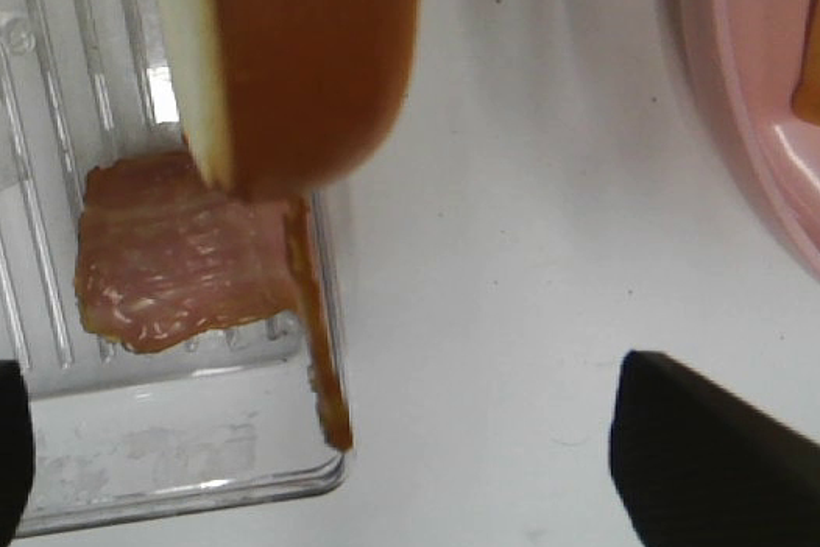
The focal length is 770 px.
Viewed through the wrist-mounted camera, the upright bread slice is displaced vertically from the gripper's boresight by 65 mm up.
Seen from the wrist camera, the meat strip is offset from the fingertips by 31 mm left.
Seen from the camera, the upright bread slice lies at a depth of 62 mm.
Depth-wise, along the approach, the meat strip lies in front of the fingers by 64 mm.
